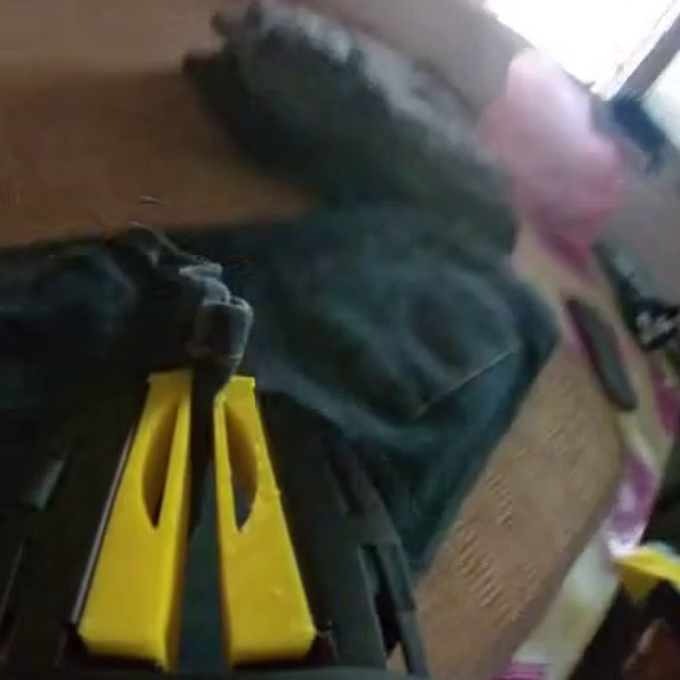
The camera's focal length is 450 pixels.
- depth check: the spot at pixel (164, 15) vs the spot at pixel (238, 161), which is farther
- The spot at pixel (164, 15).
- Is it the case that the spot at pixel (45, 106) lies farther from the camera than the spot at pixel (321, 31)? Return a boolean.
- False
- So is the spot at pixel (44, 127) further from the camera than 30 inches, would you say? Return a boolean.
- False
